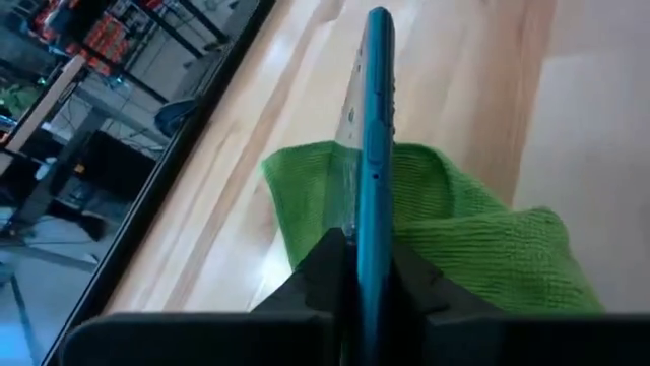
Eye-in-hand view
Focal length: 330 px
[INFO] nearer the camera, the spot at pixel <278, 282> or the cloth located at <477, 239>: cloth located at <477, 239>
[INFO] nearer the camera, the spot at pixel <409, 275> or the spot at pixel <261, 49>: spot at pixel <409, 275>
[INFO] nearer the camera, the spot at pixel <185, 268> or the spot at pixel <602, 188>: spot at pixel <602, 188>
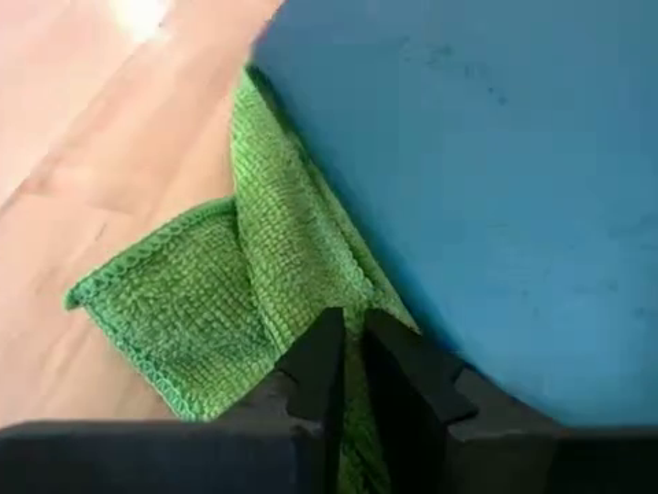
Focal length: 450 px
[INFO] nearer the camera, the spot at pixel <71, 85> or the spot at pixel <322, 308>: spot at pixel <322, 308>
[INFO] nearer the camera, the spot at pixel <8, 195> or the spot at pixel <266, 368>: spot at pixel <266, 368>
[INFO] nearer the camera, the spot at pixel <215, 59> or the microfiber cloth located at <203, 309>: microfiber cloth located at <203, 309>
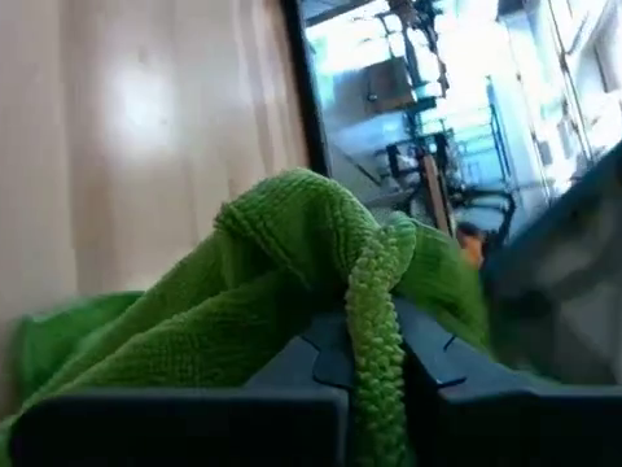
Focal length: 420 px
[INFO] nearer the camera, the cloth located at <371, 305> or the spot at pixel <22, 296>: cloth located at <371, 305>
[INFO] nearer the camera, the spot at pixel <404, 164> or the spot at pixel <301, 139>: spot at pixel <301, 139>
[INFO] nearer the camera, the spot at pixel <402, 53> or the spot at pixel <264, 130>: spot at pixel <264, 130>
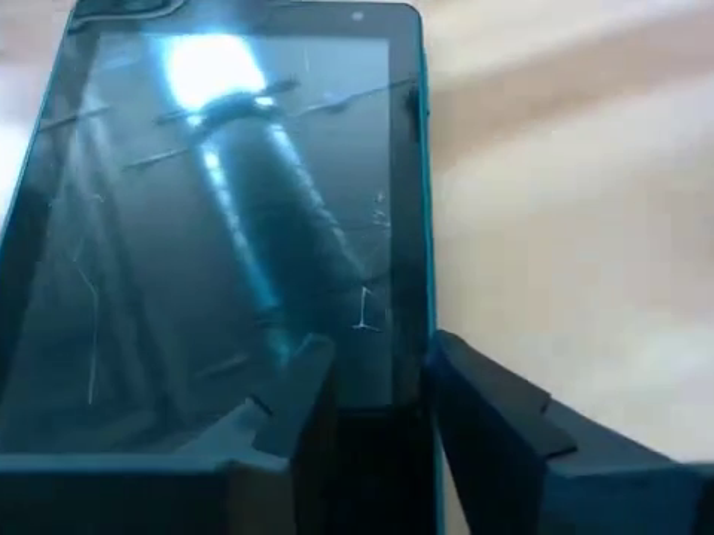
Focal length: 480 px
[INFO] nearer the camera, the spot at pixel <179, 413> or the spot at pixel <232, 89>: spot at pixel <179, 413>
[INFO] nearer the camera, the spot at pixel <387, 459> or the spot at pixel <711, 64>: spot at pixel <387, 459>
